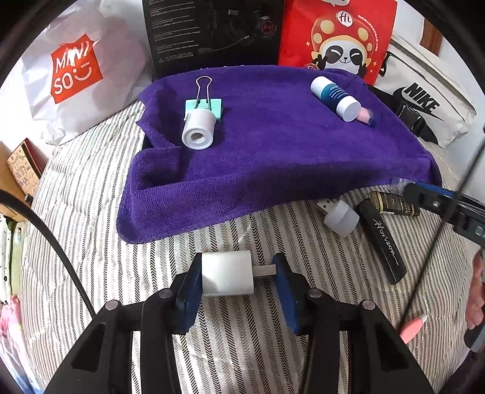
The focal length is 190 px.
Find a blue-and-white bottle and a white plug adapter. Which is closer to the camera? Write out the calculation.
Blue-and-white bottle: pixel (336, 97), depth ≈ 18.5 cm
White plug adapter: pixel (227, 277), depth ≈ 9.6 cm
Compare the depths: 9.6 < 18.5
Closer: white plug adapter
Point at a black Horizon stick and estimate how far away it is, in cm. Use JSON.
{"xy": [383, 239], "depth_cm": 11.9}
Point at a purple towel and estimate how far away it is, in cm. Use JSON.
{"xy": [273, 145], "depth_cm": 17.0}
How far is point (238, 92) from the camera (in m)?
0.220
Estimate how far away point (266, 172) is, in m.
0.114
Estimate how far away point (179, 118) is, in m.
0.188
